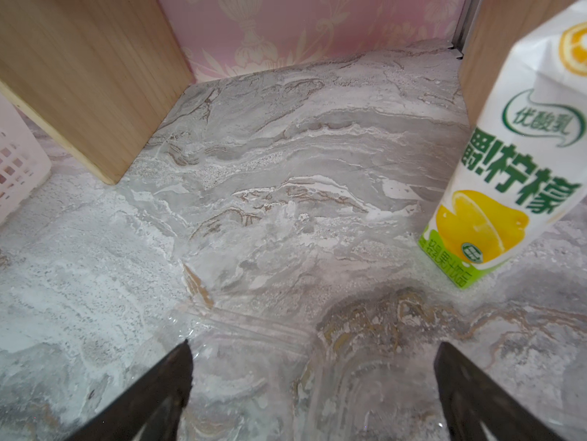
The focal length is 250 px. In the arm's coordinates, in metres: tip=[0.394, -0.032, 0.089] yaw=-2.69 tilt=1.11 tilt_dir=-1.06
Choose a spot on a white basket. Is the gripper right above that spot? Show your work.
White basket: pixel (19, 164)
Spot straight below the gripper: (324, 380)
Offset right in the image ≈ -0.309 m
Offset up in the image ≈ 0.174 m
Image right, in the arm's axes = (cos(yaw), sin(yaw)) = (cos(-2.69), sin(-2.69)) = (-0.900, -0.436)
Image up, in the arm's axes = (-sin(yaw), cos(yaw)) = (0.436, -0.900)
Move = offset right × image right + offset up × image up = -0.309 × (-0.900, -0.436) + 0.174 × (0.436, -0.900) = (0.354, -0.022) m
Target = tip + move = (0.394, -0.032) + (0.354, -0.022) = (0.748, -0.054) m
Distance to move = √(0.354² + (-0.022)²) = 0.355 m
Lined up (within 0.02 m)? 0.355 ≥ 0.02, so no
